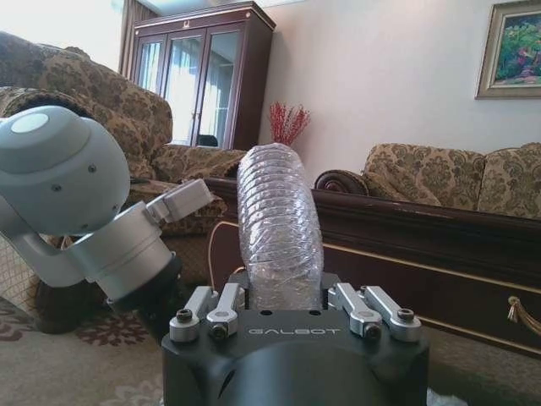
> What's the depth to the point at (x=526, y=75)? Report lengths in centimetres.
222
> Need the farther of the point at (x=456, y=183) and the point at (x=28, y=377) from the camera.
point at (x=456, y=183)
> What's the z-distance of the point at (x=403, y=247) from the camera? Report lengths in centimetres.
60
